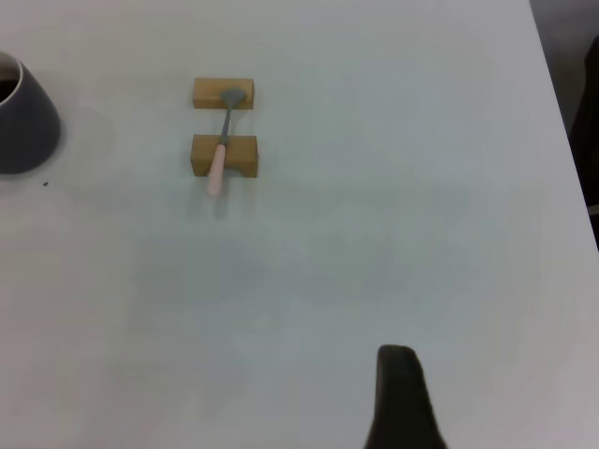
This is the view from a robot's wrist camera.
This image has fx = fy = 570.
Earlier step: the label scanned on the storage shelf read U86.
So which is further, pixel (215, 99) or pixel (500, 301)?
pixel (215, 99)

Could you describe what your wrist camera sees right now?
A pale, smooth tabletop fills most of the view, with two small tan blocks near the upper left and a small utensil with a grey head and a pink handle resting across them. A dark grey, rounded object that looks like a cup is partly visible at the left edge. A dark gripper finger pokes in from the bottom, and there are dark things beyond the table's edge at the upper right.

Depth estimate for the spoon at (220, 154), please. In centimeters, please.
52.4 cm

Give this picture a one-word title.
Tabletop

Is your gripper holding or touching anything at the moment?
No, I don't see it holding or touching anything.

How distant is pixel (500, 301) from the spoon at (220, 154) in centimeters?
28.3 cm

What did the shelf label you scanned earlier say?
It read U86.

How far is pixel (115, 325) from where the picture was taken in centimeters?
47.9 cm

